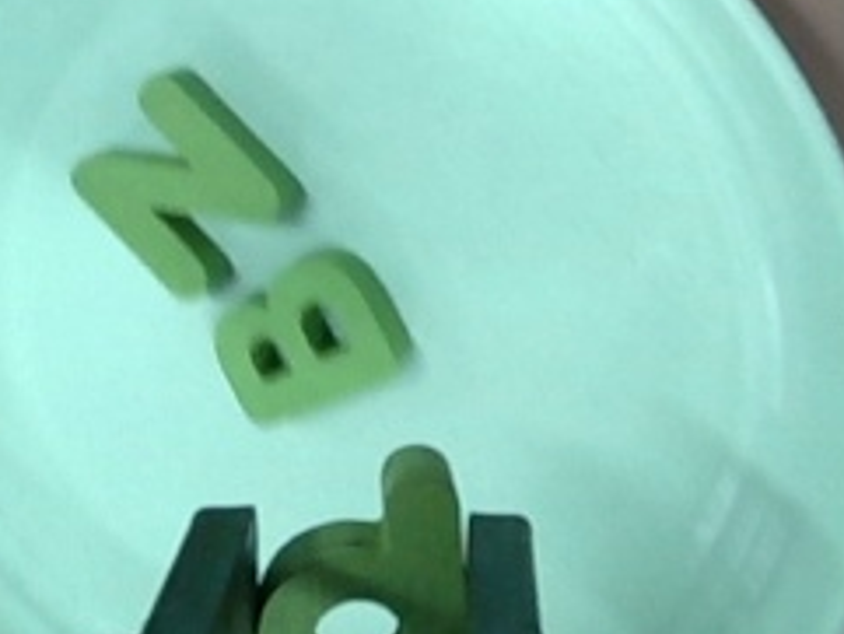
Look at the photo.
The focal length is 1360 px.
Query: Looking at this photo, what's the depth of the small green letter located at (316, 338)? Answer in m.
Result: It's roughly 0.227 m from the lens.
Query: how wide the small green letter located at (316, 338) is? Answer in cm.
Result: 3.0 cm, roughly.
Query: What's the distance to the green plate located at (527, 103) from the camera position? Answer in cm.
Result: It's 21.7 cm away.
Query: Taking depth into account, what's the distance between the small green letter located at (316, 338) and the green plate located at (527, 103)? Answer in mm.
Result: 53 mm
